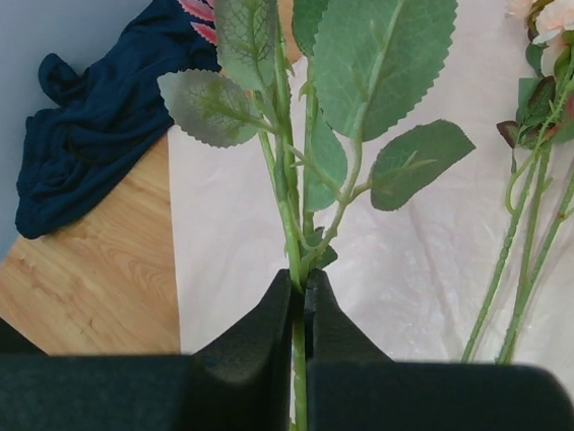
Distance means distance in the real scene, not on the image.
From point (x=343, y=316) to point (x=71, y=299) it is 20.8 in.
The z-distance from the camera to point (x=433, y=48) is 4.2 in.
Measured from the camera, point (x=454, y=142) is 5.0 in away.
Taking point (x=343, y=316) as the reference, point (x=71, y=299) is farther away by 17.6 in.
The actual distance between point (x=454, y=142) and point (x=433, y=48) is close to 1.3 in.
The z-distance from the camera to point (x=561, y=93) is 12.2 in.
